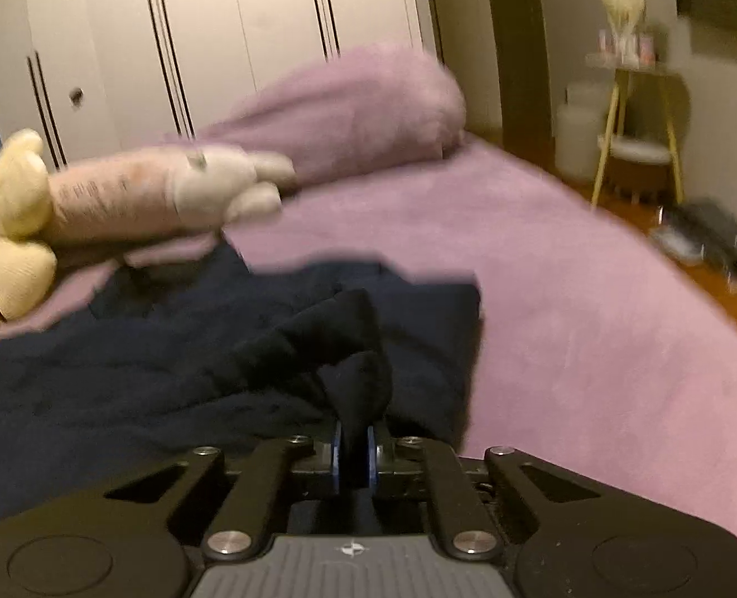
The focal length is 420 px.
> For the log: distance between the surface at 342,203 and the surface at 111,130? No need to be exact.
1.9 metres
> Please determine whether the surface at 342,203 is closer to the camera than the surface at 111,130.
yes
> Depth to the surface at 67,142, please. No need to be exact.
1.7 metres
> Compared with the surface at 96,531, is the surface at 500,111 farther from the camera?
yes
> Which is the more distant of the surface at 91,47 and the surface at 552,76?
the surface at 552,76
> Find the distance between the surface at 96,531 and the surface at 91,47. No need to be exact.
2.4 metres
